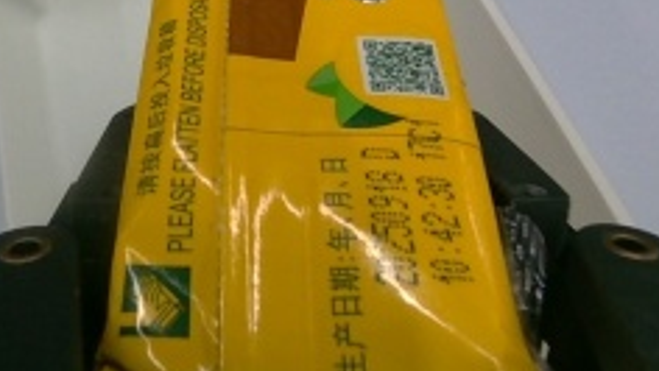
<question>Distance of the spot at (342, 199) from the lens?</question>
<answer>Its depth is about 7.4 centimetres.</answer>
<question>Estimate the distance between the camera and the yellow carton at (316, 199).</question>
<answer>Looks like 7.4 centimetres.</answer>
<question>Estimate the distance that separates the spot at (342, 199) and the yellow carton at (316, 199).</question>
<answer>It's about 0.3 centimetres.</answer>
<question>Would the spot at (319, 37) be farther from the viewpoint than the spot at (110, 99)? Yes or no?</question>
<answer>no</answer>
<question>At what distance from the camera does the spot at (490, 355) appear?</question>
<answer>It's roughly 6.8 centimetres from the lens.</answer>
<question>Where along the depth axis is the spot at (124, 157), counting from the camera?</question>
<answer>8.2 centimetres from the camera.</answer>
<question>How far from the camera would you say the spot at (213, 308) is?</question>
<answer>The camera is 6.7 centimetres from the spot at (213, 308).</answer>
<question>Work out how far the spot at (302, 324) is from the camera's viewpoint.</question>
<answer>I'd estimate 6.7 centimetres.</answer>
